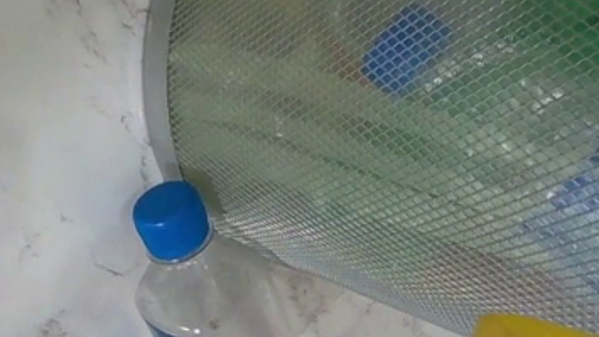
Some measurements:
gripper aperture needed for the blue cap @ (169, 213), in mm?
roughly 30mm
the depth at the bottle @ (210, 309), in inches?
11.1in or so.
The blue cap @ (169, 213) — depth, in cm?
Roughly 27.5cm.
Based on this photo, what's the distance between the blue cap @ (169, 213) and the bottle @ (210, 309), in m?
About 0.046m.
